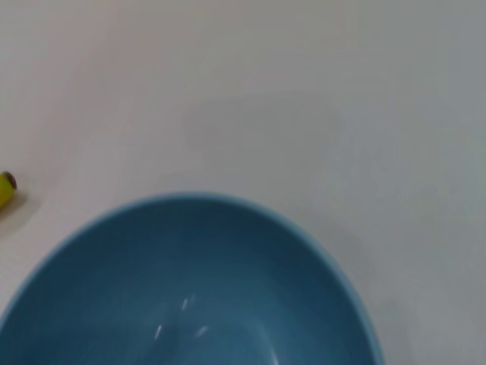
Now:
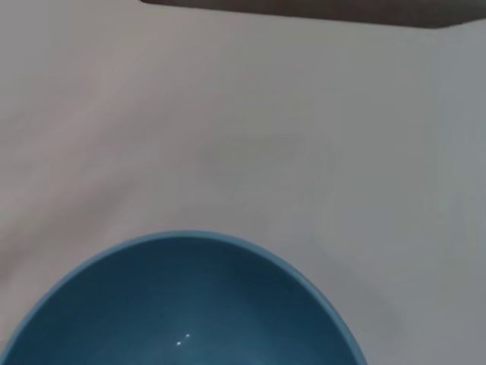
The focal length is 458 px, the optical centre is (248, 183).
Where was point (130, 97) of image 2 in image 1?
[105, 38]
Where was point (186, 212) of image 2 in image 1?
[165, 163]
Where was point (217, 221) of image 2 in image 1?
[199, 173]
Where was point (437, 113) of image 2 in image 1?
[438, 61]
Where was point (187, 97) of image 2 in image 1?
[167, 39]
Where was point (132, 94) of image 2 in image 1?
[106, 35]
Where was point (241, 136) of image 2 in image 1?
[226, 83]
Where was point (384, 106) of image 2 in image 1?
[382, 52]
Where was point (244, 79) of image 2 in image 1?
[231, 21]
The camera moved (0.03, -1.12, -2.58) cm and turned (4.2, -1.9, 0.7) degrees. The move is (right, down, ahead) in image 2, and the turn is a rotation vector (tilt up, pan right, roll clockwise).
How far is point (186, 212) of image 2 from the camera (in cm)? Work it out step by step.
In image 1: (165, 163)
Lens distortion: small
Corrected for the turn = (165, 163) rotated by (-4.2, 1.9, -0.7) degrees = (181, 198)
Shift in y = 198 - 212 = -14 px
Pixels from centre = 198 - 183 = 15 px
Depth = (focal length × move down - pixels from centre × move ahead) / shift = (458 × (-1.12) - 15 × (-2.58)) / (-14) = (-512.96 - (-38.7)) / (-14) = -474.26 / (-14) = 33.9 cm
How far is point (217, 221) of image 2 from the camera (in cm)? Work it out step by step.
In image 1: (199, 173)
Lens distortion: small
Corrected for the turn = (199, 173) rotated by (-4.2, 1.9, -0.7) degrees = (214, 207)
Shift in y = 207 - 221 = -14 px
Pixels from centre = 207 - 183 = 24 px
Depth = (focal length × move down - pixels from centre × move ahead) / shift = (458 × (-1.12) - 24 × (-2.58)) / (-14) = (-512.96 - (-61.92)) / (-14) = -451.04 / (-14) = 32.2 cm
